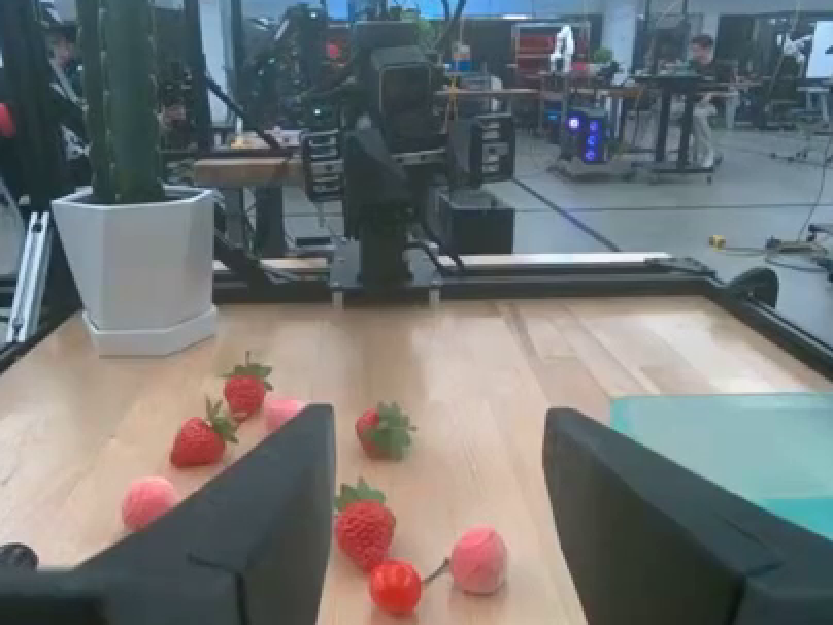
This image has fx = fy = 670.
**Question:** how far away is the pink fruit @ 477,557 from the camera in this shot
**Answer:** 332 mm.

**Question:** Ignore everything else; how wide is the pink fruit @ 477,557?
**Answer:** 28 mm.

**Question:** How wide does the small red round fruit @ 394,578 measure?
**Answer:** 25 mm.

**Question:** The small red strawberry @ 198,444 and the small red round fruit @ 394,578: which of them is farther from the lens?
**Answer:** The small red strawberry.

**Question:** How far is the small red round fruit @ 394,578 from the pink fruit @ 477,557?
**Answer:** 44 mm.

